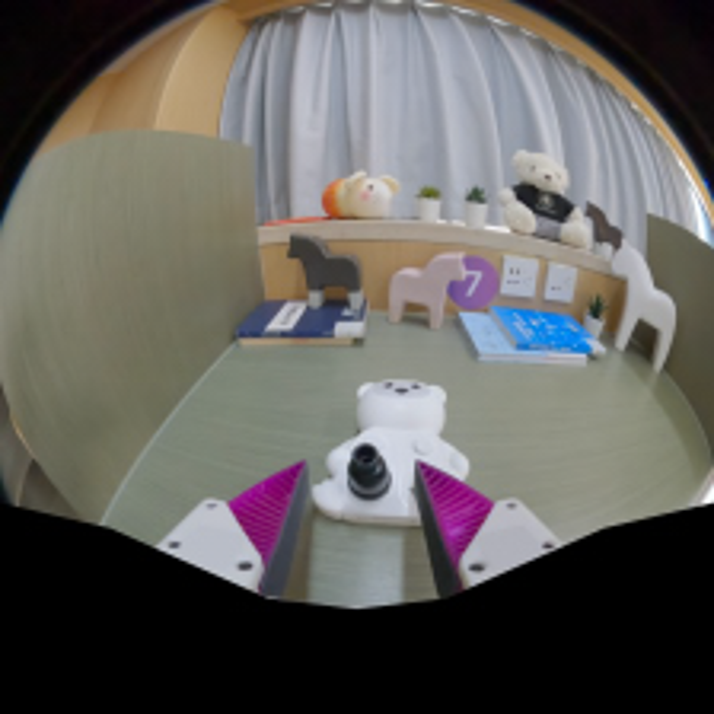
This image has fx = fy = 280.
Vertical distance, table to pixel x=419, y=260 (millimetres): 117
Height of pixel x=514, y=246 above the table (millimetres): 167
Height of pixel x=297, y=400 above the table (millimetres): 0
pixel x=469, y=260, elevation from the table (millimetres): 125
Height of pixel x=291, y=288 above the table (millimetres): 55
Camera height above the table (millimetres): 224
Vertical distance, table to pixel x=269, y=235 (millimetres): 179
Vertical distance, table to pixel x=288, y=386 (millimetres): 0
